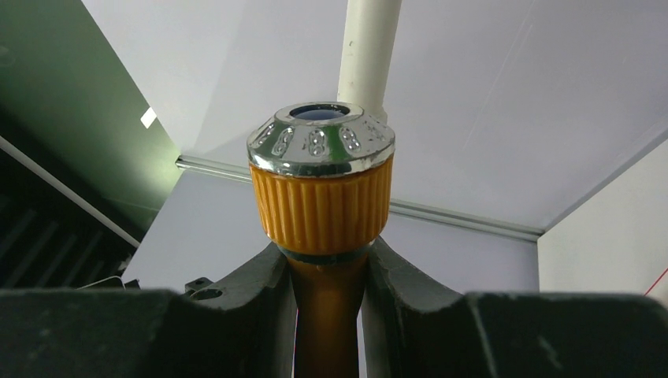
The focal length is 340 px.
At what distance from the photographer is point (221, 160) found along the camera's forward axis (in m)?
0.908

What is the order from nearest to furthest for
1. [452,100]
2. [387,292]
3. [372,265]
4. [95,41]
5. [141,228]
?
[387,292]
[372,265]
[452,100]
[95,41]
[141,228]

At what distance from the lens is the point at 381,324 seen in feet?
0.230

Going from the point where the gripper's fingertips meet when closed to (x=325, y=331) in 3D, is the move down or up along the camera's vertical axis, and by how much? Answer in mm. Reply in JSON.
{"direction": "down", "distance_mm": 23}

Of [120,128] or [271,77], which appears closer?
[271,77]

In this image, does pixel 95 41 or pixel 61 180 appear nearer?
pixel 95 41

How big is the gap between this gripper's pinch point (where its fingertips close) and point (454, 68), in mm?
438

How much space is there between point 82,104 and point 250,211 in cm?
102.8

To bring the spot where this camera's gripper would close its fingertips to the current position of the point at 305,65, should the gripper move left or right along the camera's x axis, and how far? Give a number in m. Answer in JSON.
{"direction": "left", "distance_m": 0.044}

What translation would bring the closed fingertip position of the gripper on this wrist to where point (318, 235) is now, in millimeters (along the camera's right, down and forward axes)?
(-2, -6, -65)

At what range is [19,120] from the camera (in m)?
1.574

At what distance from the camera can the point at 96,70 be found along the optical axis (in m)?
1.197

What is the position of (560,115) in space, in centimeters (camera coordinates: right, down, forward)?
(34.7, -11.4, 51.3)

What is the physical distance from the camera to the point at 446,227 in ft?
2.705

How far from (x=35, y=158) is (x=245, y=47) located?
195.0cm

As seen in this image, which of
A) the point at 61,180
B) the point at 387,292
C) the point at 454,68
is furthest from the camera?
the point at 61,180

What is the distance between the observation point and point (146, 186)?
1.837 meters

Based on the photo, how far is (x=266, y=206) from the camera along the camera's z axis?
86mm

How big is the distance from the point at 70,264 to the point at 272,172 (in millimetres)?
2714

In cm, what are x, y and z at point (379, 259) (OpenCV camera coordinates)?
(1.4, 2.0, 9.9)

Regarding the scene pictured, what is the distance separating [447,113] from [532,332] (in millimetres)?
583

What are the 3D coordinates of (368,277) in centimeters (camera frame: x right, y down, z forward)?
(1.0, 2.5, 9.9)

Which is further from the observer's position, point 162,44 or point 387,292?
point 162,44

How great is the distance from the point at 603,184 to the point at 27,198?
2553 millimetres

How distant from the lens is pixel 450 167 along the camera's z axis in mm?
682

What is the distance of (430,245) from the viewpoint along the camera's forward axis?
2.631 ft

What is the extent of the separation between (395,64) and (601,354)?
0.538 meters
